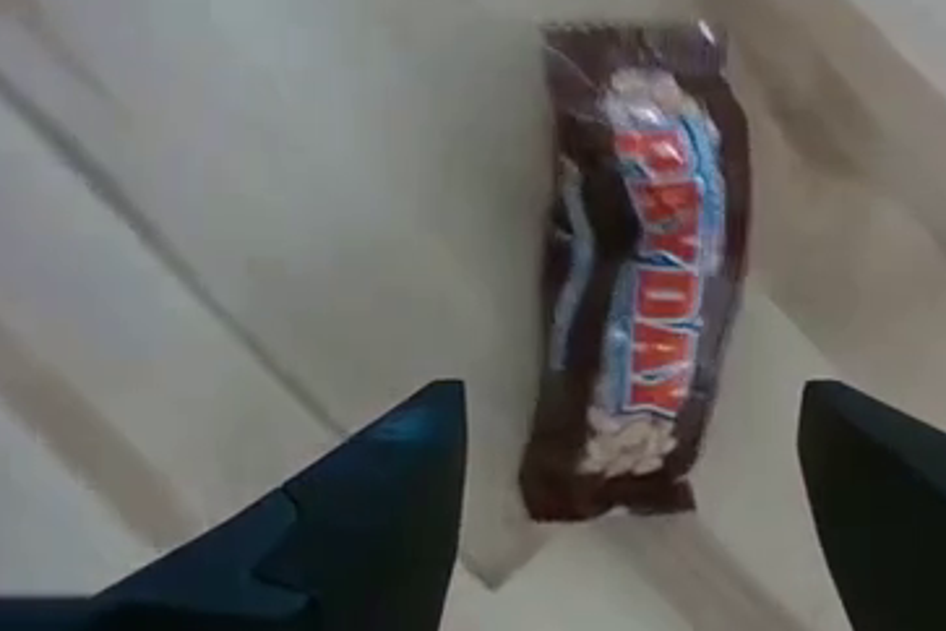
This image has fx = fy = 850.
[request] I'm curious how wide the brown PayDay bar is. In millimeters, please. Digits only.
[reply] 38
